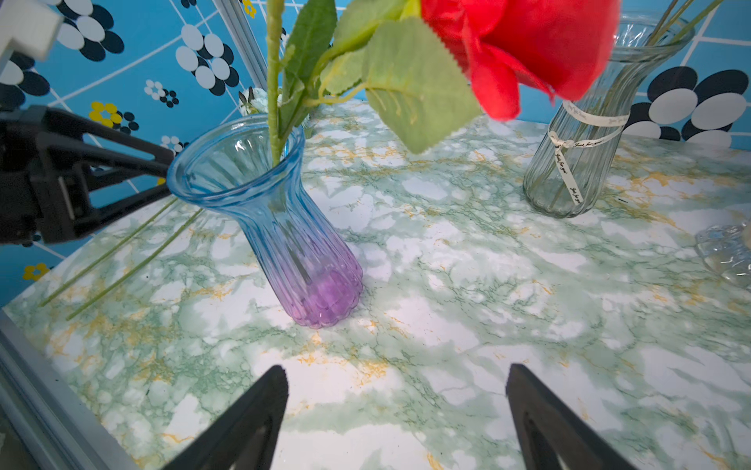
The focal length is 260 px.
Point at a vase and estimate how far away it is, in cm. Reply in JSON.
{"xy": [223, 177], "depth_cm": 22.5}
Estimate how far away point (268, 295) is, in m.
0.372
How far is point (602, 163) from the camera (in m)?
0.328
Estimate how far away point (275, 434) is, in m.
0.088
